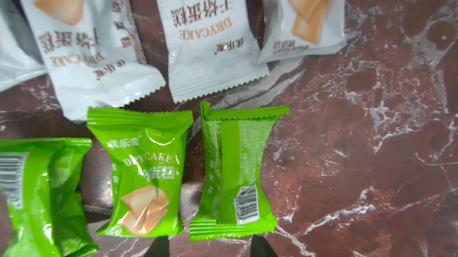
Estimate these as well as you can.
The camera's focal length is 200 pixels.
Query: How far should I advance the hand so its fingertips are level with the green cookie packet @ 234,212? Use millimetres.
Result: 23
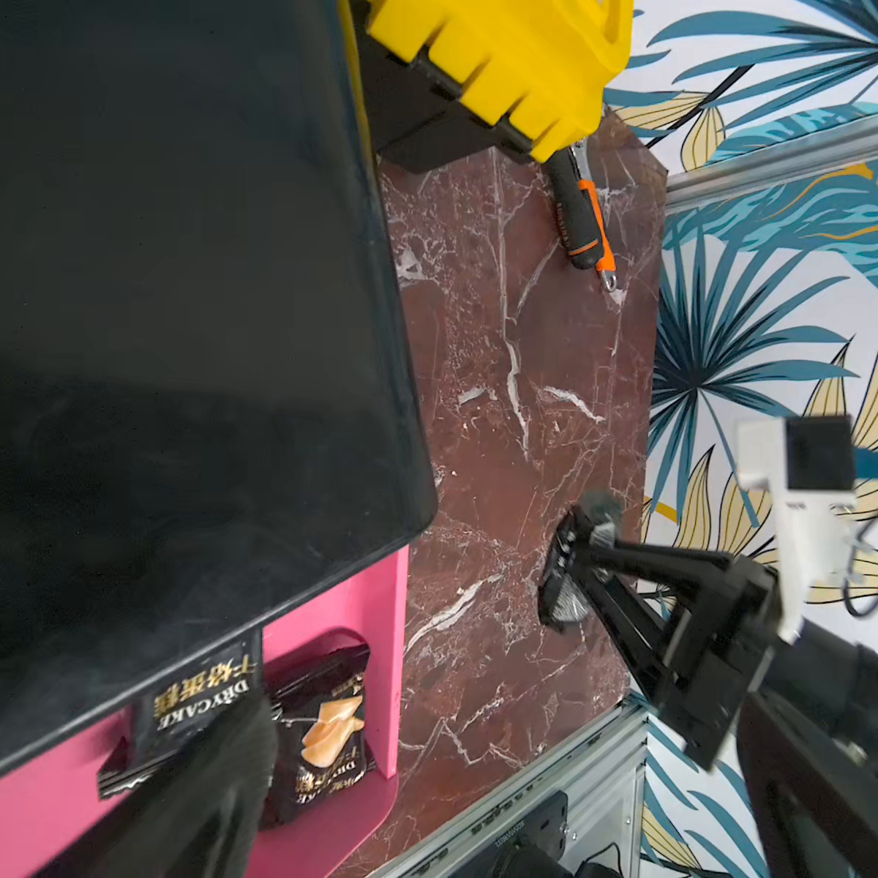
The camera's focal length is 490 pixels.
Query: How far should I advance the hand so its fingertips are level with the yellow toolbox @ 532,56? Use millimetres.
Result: 224
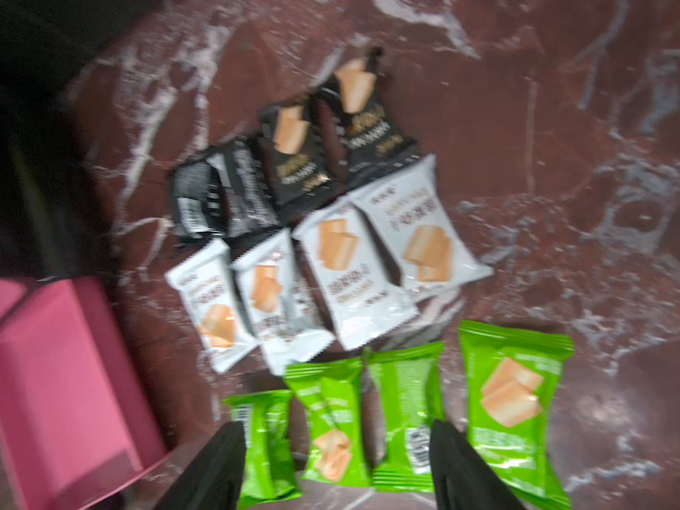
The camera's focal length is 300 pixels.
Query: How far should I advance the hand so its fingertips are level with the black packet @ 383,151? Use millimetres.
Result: 130
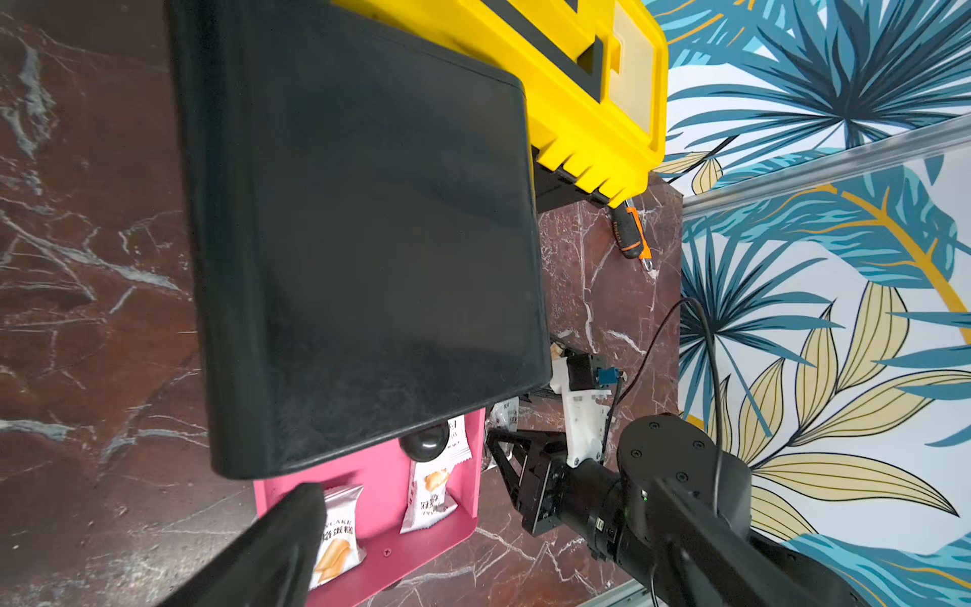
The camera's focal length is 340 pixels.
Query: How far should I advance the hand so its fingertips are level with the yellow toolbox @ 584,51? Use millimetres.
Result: 292
